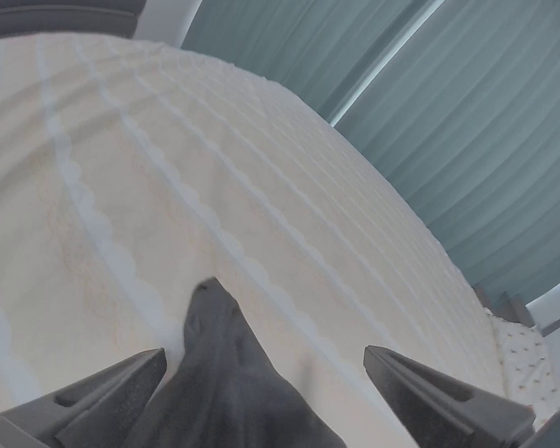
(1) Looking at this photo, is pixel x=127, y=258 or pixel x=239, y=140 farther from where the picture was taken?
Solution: Pixel x=239, y=140.
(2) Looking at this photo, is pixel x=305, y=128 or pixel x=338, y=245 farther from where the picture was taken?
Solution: Pixel x=305, y=128.
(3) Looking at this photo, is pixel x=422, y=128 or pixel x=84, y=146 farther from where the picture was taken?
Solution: Pixel x=422, y=128.
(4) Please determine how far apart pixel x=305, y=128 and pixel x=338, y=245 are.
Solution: 441 mm.
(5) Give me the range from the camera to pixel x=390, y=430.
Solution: 128 mm.
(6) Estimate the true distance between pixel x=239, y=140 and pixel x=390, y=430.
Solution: 372 mm.
